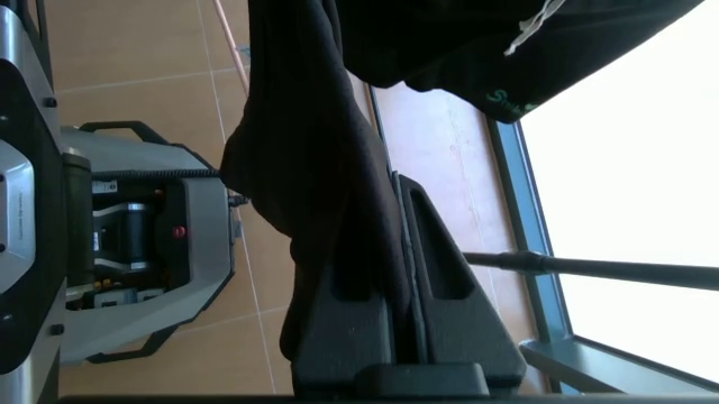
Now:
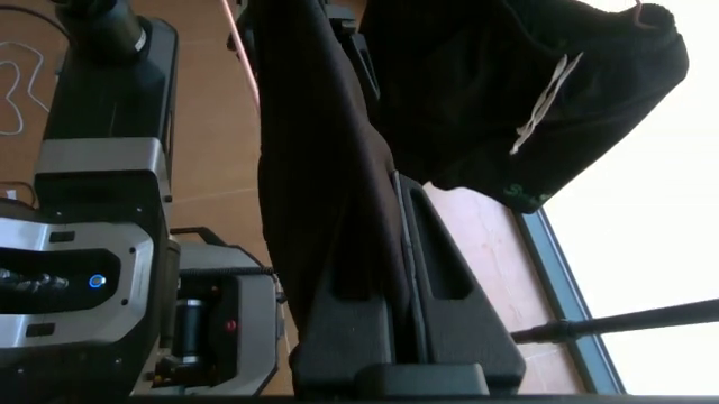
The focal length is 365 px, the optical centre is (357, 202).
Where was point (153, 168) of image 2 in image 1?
[11, 58]
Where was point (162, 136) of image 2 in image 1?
[18, 9]
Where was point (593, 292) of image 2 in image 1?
[551, 197]
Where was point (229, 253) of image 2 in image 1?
[172, 152]
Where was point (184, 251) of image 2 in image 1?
[117, 150]
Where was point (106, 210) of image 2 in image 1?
out of view
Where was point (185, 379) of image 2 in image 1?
[137, 283]
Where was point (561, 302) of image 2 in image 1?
[519, 209]
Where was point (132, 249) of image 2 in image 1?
[1, 178]
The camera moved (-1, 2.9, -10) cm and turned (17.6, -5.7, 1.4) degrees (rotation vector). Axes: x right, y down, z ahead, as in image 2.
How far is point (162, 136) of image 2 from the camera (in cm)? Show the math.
Same point in image 1: (18, 9)
Lens distortion: small
Without the rotation = (18, 9) rotated by (-17.6, 5.7, -1.4) degrees = (105, 151)
Parallax in x = 105 - 162 = -57 px
Pixels from centre = 105 - 357 = -252 px
Depth = (focal length * move right - pixels from centre * move ahead) / parallax = (365 * (-1) - (-252) * (-10)) / (-57) = (-365 - 2520) / (-57) = -2885 / (-57) = 50.6 cm
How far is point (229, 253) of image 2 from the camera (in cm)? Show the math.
Same point in image 1: (172, 152)
Lens distortion: small
Without the rotation = (172, 152) rotated by (-17.6, 5.7, -1.4) degrees = (215, 269)
Parallax in y = 269 - 253 = 16 px
Pixels from centre = 269 - 202 = 67 px
Depth = (focal length * move down - pixels from centre * move ahead) / parallax = (365 * 2.9 - 67 * (-10)) / 16 = (1058.5 - (-670)) / 16 = 1728.5 / 16 = 108.0 cm
